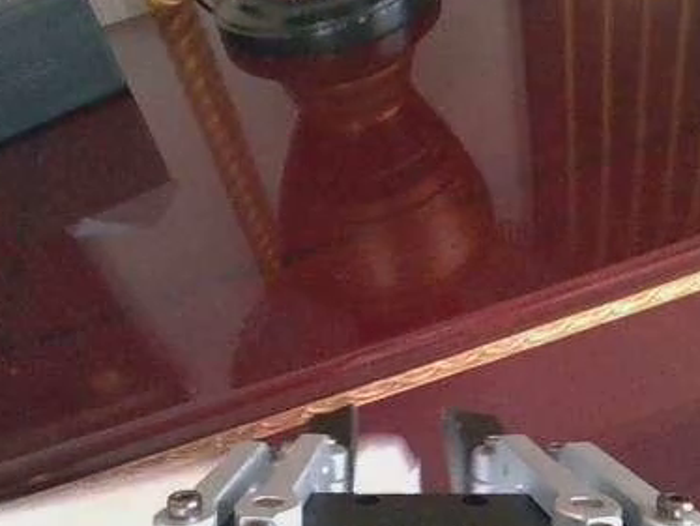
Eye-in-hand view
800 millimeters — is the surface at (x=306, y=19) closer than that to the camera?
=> Yes
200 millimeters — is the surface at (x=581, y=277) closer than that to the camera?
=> No
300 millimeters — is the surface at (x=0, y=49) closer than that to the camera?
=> No
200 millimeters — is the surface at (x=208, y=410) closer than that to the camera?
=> No
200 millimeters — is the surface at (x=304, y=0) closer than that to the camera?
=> No
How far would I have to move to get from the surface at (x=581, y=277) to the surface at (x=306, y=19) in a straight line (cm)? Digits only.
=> 27.0
